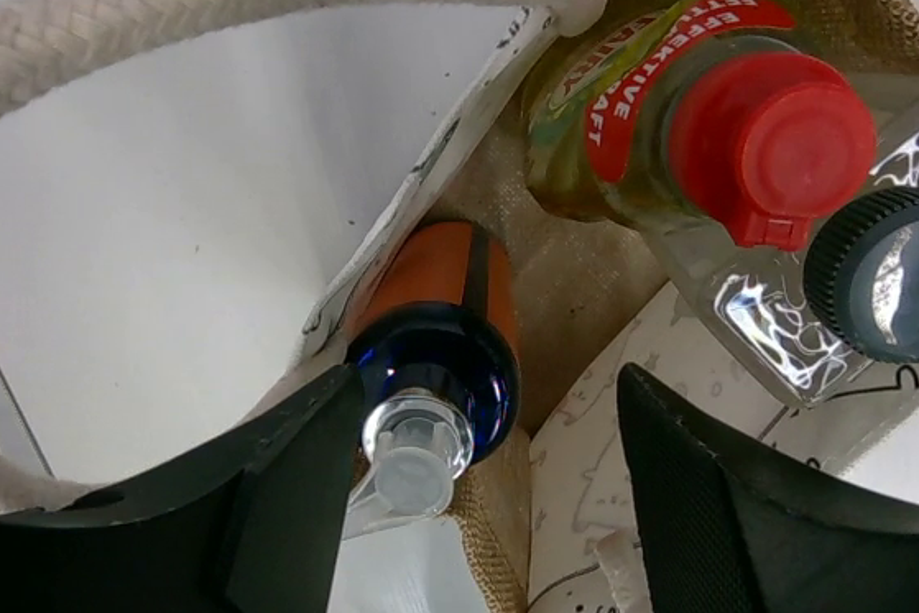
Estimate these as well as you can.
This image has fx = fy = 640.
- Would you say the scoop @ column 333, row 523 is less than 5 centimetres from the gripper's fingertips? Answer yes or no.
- I can't answer that: there isn't a scoop in the photo.
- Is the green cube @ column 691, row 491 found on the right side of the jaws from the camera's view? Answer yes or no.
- I'd need a view that shows the green cube, and this one doesn't.
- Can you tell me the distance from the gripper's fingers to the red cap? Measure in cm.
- The Euclidean distance from the gripper fingertips to the red cap is 8.1 centimetres.
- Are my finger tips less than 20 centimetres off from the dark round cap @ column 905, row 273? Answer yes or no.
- Yes.
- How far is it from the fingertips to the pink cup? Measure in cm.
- I don't see any pink cup in this image.
